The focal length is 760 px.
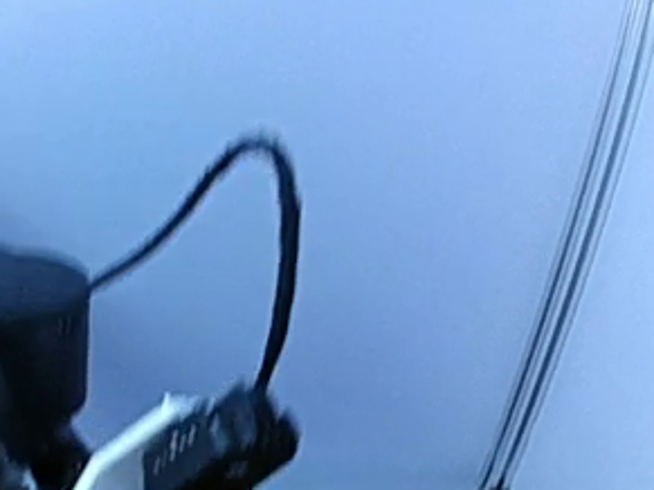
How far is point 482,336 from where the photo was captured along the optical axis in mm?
859

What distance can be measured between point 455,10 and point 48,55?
1.235 ft

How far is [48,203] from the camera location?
2.285 feet

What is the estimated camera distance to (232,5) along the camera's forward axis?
2.164ft

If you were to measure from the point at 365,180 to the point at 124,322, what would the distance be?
282 millimetres

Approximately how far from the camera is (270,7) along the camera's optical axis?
667 millimetres

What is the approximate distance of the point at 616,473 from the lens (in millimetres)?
720

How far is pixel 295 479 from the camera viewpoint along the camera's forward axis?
0.879 meters

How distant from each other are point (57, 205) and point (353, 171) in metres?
0.289

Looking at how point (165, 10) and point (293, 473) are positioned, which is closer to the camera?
point (165, 10)

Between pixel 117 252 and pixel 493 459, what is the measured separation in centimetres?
53.6

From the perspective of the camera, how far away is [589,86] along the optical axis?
29.88 inches

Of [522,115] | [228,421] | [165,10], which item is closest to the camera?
[228,421]

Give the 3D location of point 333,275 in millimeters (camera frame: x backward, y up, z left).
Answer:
(-788, -31, -7)

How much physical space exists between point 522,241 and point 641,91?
210 millimetres

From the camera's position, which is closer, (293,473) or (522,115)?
(522,115)

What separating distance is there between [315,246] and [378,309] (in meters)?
0.105

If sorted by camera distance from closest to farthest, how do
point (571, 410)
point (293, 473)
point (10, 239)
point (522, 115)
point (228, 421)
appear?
point (228, 421) < point (10, 239) < point (522, 115) < point (571, 410) < point (293, 473)

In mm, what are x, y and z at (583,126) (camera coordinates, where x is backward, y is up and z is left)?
(-776, 129, -271)

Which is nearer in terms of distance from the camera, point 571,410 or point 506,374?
point 571,410

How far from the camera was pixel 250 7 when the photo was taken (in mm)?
664

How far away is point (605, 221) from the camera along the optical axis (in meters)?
0.793

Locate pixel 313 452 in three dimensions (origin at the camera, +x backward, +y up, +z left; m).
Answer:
(-0.875, -0.244, 0.015)
